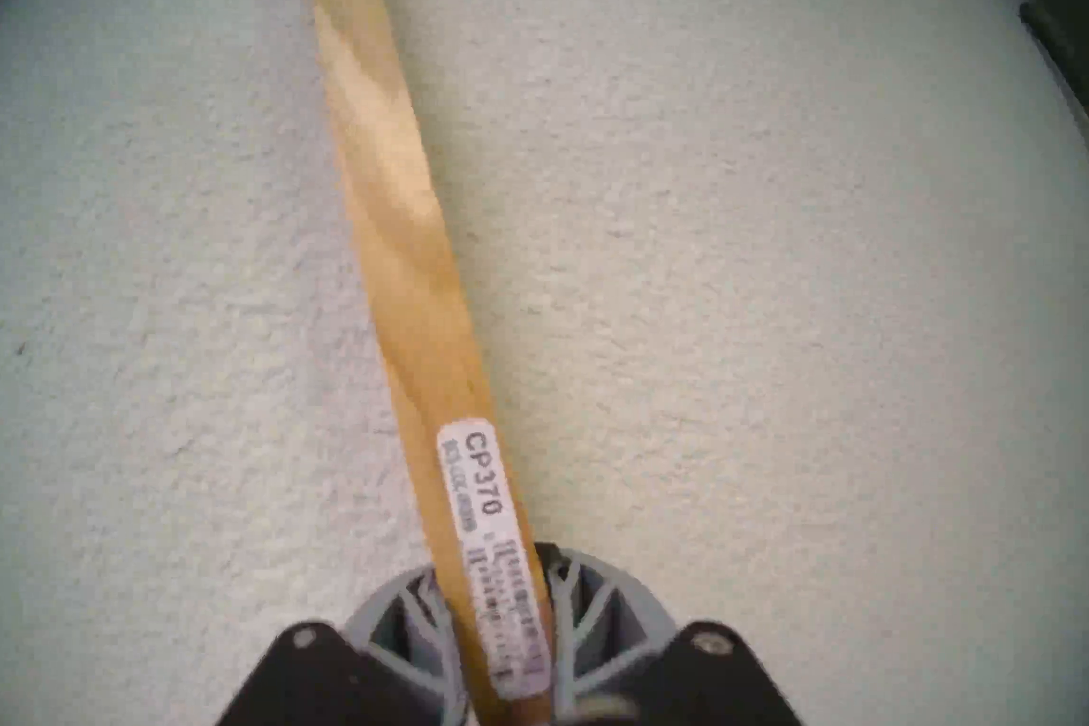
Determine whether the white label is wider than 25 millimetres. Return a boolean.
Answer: False
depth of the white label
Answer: 78 millimetres.
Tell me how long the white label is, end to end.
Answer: 53 millimetres.
